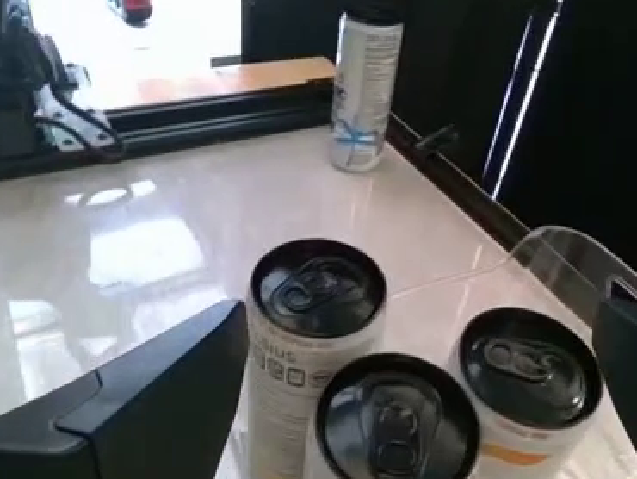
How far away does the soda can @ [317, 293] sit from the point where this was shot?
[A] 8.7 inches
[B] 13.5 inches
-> A
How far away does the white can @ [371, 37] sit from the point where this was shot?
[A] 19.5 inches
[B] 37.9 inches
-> A
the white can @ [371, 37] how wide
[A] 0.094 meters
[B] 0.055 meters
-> B
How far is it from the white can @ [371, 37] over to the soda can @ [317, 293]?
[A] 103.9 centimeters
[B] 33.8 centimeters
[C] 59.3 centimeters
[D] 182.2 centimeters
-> B
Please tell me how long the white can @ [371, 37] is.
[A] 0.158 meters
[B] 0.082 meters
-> A
